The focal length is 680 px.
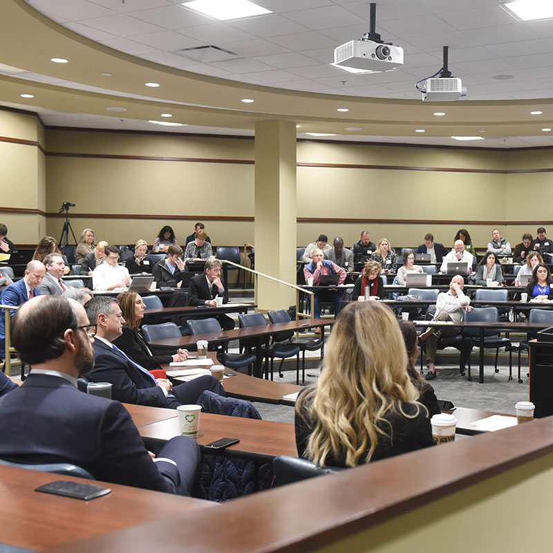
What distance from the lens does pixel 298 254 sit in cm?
1430

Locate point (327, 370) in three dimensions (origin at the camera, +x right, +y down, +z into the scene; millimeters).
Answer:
(165, 305, 2207)

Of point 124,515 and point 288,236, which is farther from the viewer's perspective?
point 288,236

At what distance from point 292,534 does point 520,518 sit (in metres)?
0.76

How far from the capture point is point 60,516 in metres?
1.59

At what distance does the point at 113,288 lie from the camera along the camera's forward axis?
8.79 m

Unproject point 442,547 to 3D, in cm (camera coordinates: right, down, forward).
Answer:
(30, 48, 120)

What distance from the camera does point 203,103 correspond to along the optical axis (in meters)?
10.0

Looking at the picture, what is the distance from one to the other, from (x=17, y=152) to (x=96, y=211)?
86.5 inches

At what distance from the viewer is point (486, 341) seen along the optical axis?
8.27m

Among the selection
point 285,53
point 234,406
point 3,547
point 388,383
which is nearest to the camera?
point 3,547

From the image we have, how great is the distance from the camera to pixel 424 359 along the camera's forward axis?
9492mm

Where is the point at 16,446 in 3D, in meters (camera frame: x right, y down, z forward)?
(-0.78, 0.51, 2.03)

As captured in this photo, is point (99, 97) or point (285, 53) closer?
point (285, 53)

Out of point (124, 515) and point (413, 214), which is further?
point (413, 214)

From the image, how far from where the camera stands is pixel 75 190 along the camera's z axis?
13.5 metres

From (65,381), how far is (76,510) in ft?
1.91

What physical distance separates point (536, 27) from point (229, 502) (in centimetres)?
675

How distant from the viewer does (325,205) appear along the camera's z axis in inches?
598

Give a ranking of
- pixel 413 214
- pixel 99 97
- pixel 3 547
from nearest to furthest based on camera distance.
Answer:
pixel 3 547
pixel 99 97
pixel 413 214

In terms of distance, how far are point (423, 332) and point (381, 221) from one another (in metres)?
7.00

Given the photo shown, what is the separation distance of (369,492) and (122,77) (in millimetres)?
8149

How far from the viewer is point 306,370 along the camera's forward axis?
8.83 m
